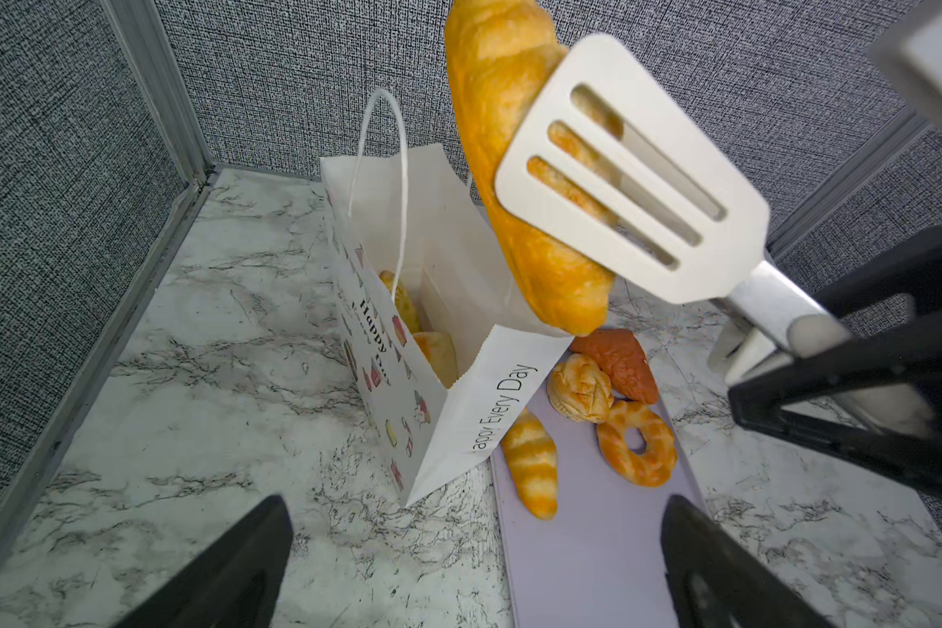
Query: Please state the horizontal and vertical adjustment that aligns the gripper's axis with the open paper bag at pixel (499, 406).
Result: Right 2.7 cm and down 13.9 cm.
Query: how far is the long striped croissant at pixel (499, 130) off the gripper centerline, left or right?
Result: Right 1.1 cm.
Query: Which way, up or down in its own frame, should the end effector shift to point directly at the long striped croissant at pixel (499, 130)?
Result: Up.
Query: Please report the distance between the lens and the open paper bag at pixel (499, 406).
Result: 33.3 cm.
